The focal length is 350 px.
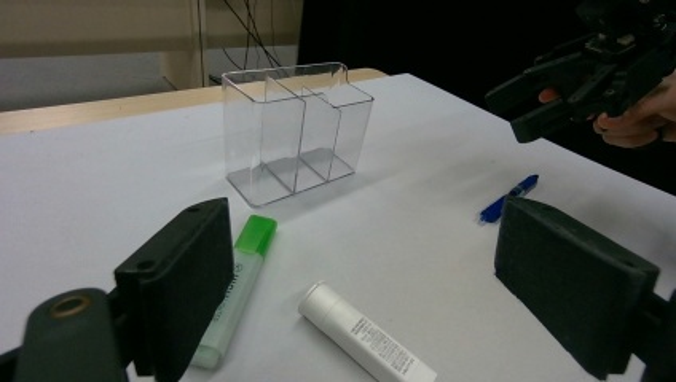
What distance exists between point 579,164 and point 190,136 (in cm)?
52.3

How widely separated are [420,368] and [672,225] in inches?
16.07

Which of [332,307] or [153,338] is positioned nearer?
[153,338]

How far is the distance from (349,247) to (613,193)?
1.245 feet

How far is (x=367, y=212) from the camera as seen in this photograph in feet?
1.077

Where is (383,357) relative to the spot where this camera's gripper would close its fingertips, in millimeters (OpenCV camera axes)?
(16, 86, 81)

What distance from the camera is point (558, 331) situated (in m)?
0.080

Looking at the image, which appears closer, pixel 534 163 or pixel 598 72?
pixel 598 72

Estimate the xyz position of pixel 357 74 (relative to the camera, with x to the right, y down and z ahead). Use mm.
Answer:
(41, -241, 709)

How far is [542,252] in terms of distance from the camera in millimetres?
83

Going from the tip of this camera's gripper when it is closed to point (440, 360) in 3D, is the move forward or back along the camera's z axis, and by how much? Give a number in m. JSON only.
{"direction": "forward", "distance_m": 0.108}

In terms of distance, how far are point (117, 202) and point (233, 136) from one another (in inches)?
4.32

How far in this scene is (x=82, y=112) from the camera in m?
0.424

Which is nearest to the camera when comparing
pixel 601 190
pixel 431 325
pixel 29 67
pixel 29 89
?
pixel 431 325

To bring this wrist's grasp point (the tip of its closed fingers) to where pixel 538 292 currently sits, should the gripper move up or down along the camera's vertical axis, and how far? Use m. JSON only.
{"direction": "down", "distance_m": 0.018}

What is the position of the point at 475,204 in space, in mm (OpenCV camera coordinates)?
(147, 14, 370)

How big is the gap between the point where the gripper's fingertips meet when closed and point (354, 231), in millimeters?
194

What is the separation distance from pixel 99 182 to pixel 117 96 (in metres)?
1.883

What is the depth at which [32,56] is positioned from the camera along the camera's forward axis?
1.286 meters

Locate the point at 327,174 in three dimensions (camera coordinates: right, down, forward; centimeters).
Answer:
(-1.0, -1.7, 34.6)

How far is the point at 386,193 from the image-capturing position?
35.8cm

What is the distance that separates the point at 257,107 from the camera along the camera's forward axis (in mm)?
248

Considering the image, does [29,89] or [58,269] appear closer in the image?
[58,269]

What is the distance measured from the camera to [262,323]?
0.726 feet

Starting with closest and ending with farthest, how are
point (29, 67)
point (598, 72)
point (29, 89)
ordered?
1. point (598, 72)
2. point (29, 89)
3. point (29, 67)

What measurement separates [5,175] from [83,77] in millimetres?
2128

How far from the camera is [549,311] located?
82 millimetres
